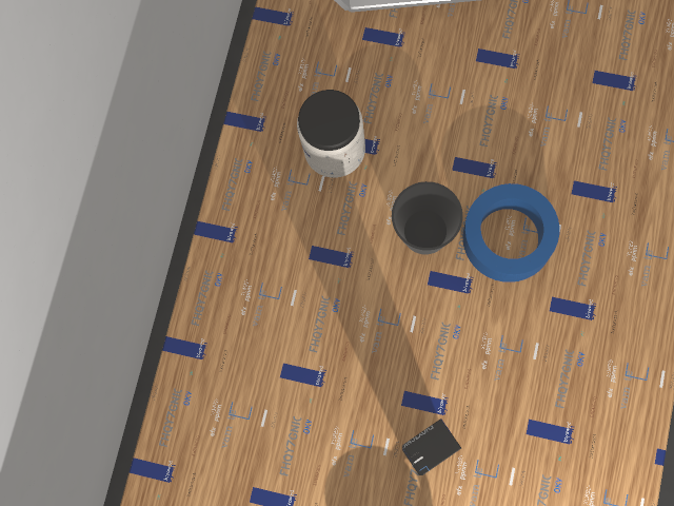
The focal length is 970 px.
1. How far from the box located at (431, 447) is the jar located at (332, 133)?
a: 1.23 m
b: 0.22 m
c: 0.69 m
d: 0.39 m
d
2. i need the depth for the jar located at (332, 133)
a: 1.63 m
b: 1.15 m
b
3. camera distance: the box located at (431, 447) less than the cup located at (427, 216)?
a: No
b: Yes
b
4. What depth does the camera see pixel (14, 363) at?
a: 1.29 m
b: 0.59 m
a
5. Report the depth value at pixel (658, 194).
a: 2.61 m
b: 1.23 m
b
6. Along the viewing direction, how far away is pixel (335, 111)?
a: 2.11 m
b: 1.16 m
b
